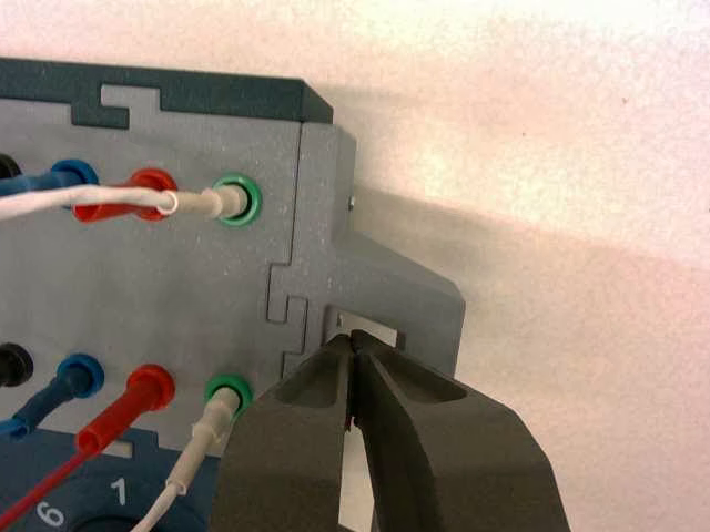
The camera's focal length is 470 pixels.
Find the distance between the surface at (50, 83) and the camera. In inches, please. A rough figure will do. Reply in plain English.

The picture puts the surface at (50, 83) at a depth of 5 inches.

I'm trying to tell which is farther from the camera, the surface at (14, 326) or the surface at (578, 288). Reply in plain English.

Measured from the camera, the farther of the surface at (14, 326) and the surface at (578, 288) is the surface at (578, 288).

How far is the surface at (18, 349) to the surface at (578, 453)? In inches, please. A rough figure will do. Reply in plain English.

Measured in 3D, the distance from the surface at (18, 349) to the surface at (578, 453) is 9 inches.

